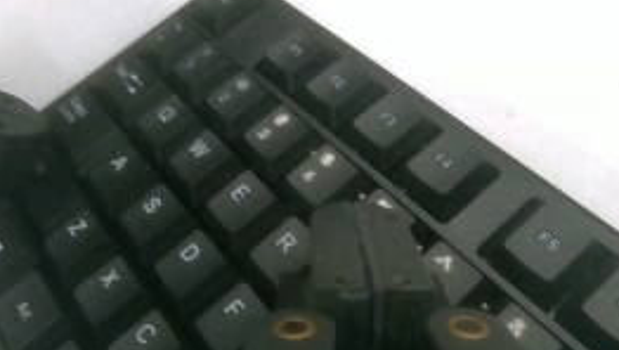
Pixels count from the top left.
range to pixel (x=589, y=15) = 168 mm
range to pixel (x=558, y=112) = 150 mm
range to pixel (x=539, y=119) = 150 mm
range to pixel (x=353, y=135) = 132 mm
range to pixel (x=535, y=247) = 105 mm
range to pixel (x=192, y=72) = 154 mm
